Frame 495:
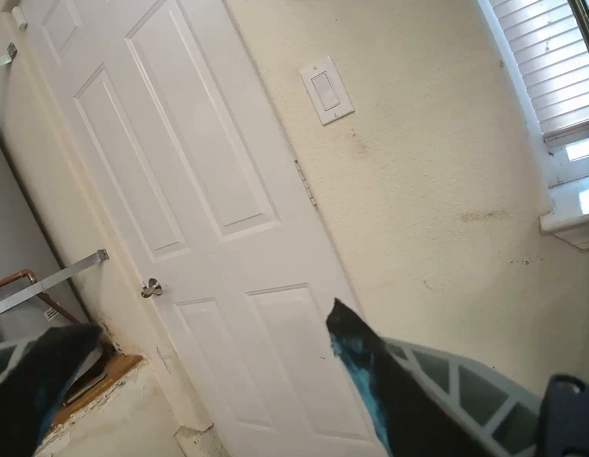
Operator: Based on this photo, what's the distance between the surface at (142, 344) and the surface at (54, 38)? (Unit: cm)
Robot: 120.6 cm
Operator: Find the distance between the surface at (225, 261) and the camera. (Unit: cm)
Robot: 108.4 cm
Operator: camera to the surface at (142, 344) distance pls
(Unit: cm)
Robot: 144.2 cm
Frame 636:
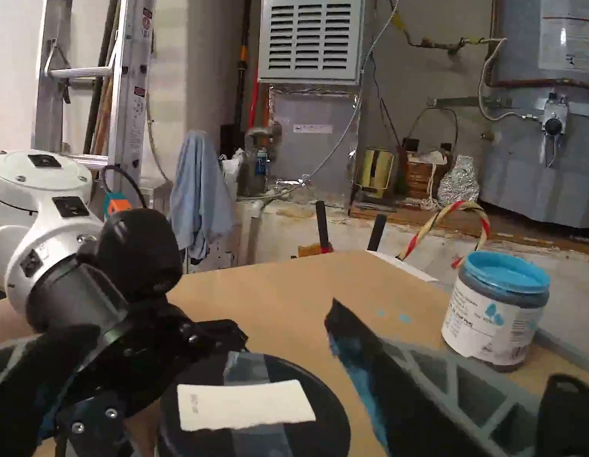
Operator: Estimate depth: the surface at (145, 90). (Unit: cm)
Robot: 115.3 cm
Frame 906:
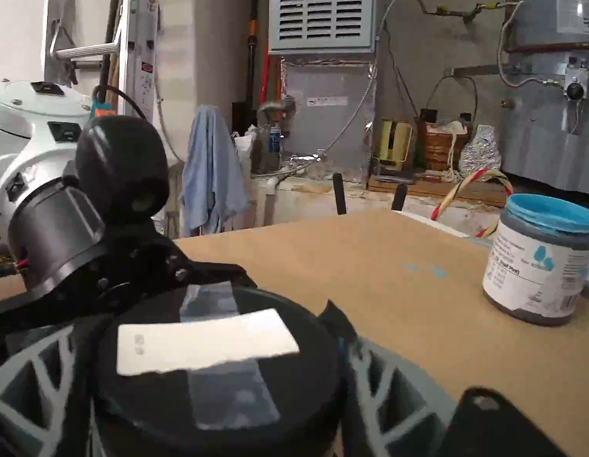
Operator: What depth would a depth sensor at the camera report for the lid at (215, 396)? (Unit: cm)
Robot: 8.3 cm
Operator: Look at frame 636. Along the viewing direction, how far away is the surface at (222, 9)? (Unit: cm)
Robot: 153.8 cm
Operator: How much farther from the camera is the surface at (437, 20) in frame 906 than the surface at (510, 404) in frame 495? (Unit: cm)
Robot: 166.7 cm
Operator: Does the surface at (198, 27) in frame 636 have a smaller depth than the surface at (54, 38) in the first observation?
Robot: Nope
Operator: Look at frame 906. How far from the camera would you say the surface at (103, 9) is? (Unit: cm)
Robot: 132.1 cm
